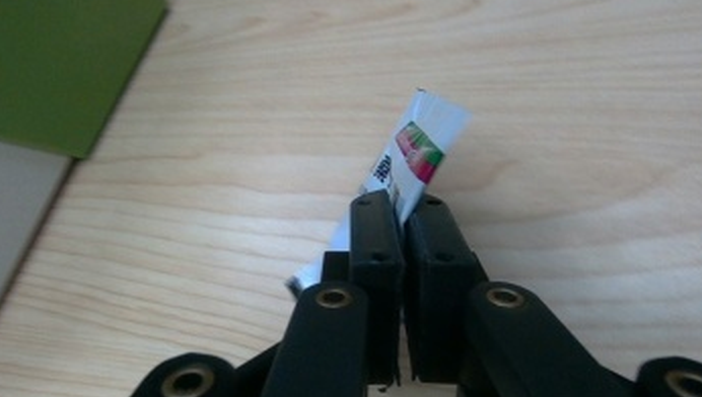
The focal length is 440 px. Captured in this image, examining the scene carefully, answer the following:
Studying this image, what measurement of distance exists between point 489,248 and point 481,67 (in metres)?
0.086

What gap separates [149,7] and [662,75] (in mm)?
262

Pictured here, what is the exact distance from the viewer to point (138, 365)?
15.7cm

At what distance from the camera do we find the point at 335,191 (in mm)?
177

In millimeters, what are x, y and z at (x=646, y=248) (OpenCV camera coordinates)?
(93, 16, 137)

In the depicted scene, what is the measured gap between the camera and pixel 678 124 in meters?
0.157

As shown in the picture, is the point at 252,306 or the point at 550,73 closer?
the point at 252,306

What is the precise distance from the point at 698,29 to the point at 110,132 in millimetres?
271

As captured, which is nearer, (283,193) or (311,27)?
(283,193)

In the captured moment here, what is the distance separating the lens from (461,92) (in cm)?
18.8

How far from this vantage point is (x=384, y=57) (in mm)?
210

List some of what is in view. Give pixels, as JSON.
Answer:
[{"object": "small white sachet", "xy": [414, 159]}]

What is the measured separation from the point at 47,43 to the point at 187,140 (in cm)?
7.3

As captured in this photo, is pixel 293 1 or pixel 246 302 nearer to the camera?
pixel 246 302

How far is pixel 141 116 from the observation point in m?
0.231

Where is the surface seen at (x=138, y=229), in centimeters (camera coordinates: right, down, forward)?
(-9.2, 1.4, 19.0)

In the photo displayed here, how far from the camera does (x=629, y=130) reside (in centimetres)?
16.0

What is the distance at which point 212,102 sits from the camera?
22.3cm
